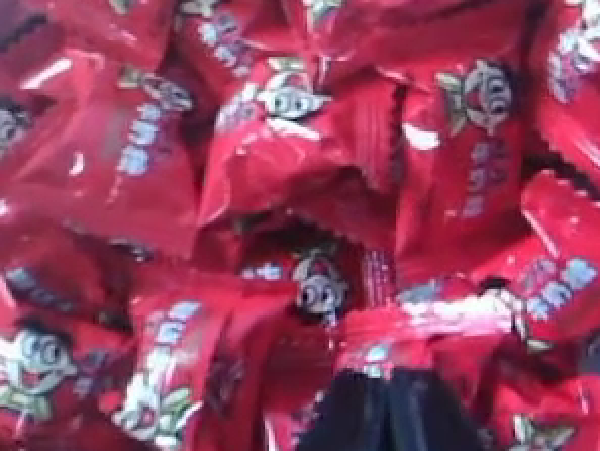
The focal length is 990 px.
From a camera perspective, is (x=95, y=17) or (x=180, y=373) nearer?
(x=180, y=373)

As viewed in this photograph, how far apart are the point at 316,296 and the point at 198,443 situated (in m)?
0.033

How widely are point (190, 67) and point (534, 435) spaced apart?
0.092 meters

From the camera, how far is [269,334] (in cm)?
17.0

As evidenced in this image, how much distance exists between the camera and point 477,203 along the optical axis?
0.167m

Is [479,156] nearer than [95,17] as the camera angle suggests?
Yes

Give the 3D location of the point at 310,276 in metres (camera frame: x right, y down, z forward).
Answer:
(0.002, 0.009, 0.178)

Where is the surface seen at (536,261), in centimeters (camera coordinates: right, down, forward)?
(3.7, 0.6, 15.5)

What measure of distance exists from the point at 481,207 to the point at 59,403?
76 mm

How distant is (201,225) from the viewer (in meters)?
0.172

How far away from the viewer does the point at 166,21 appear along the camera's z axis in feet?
0.599

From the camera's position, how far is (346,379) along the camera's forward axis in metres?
0.113

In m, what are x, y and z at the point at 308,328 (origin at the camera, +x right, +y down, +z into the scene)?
(0.002, 0.018, 0.180)

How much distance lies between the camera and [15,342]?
167mm

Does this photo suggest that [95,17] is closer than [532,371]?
No

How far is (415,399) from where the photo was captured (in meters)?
0.106

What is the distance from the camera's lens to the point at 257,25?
7.13 inches

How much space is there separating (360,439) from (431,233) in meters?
0.074

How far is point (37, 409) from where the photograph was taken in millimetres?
167

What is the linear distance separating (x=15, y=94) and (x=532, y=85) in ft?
0.304

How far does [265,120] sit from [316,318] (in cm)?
3.8
